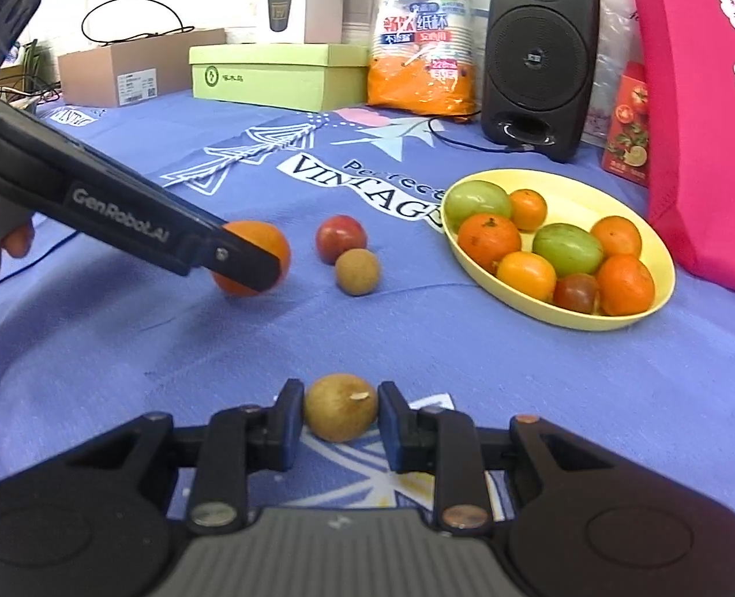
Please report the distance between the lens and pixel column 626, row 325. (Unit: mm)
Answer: 222
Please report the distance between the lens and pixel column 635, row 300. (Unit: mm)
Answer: 217
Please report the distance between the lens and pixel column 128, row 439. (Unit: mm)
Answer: 75
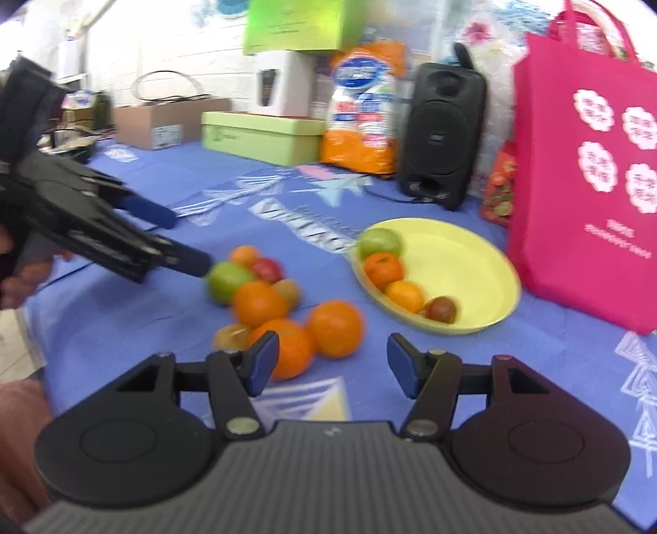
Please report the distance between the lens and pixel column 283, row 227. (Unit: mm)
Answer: 365
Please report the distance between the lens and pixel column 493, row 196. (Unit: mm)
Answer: 413
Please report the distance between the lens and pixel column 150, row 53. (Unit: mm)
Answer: 838
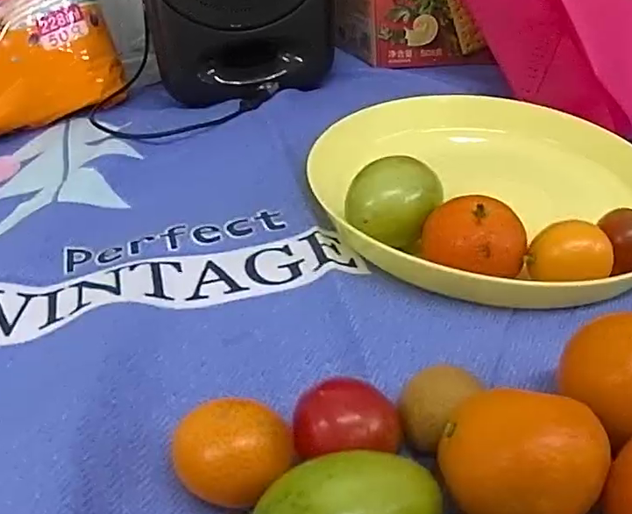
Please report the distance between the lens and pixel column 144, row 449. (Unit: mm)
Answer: 187
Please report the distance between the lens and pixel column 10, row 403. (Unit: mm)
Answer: 204
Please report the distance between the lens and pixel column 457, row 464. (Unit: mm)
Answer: 145
